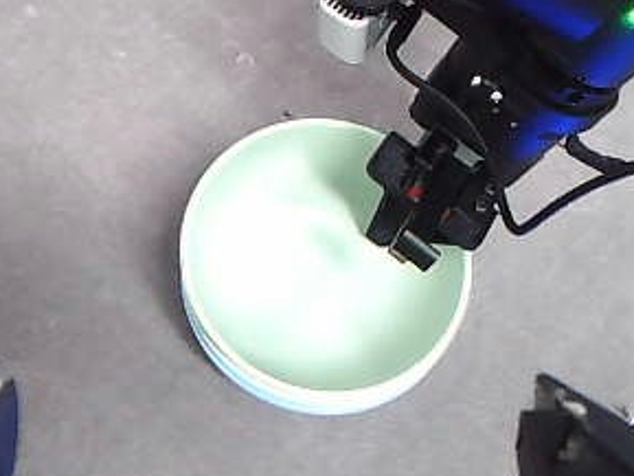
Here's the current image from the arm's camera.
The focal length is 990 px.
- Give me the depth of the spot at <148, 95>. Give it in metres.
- around 0.586 metres
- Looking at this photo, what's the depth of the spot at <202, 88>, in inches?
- around 23.4 inches
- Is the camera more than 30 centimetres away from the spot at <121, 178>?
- yes
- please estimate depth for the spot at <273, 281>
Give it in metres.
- around 0.517 metres
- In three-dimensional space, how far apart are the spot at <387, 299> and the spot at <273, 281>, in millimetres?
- around 60 millimetres
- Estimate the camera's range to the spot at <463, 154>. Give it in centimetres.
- around 43.8 centimetres
